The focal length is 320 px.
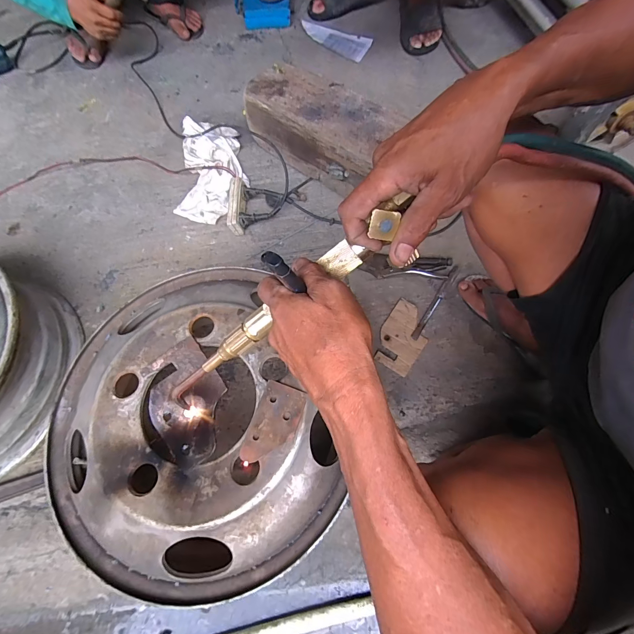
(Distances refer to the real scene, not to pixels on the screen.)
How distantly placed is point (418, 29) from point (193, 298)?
1149mm

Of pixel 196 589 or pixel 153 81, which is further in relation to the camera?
pixel 153 81

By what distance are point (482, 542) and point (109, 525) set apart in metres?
0.401

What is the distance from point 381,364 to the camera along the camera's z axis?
63.7 centimetres

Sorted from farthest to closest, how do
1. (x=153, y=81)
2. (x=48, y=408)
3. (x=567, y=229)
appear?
(x=153, y=81) > (x=48, y=408) > (x=567, y=229)

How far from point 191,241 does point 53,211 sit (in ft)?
1.264

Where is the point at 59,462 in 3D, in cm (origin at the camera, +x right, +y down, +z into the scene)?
(-34.5, 19.4, 43.6)

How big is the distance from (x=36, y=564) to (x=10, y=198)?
841 millimetres

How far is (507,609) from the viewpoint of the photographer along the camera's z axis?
6.76 inches

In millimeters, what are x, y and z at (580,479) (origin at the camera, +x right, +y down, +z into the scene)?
(228, 139, 275)

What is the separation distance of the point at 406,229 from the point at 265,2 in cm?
131.1

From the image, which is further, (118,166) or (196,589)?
(118,166)

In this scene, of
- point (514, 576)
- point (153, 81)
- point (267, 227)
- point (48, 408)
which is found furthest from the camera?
point (153, 81)

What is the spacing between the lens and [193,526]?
1.195ft

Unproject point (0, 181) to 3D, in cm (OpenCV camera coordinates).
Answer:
(-83.9, -36.2, 85.0)

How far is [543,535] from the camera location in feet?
0.712

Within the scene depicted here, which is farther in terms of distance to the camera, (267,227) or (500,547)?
(267,227)

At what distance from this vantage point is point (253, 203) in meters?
0.793

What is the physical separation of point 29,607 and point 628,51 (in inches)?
39.25

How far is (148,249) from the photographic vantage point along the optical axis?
759 millimetres

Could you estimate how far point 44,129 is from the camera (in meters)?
0.916

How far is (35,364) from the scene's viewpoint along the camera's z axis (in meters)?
0.582

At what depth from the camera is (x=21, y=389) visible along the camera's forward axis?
1.831 feet
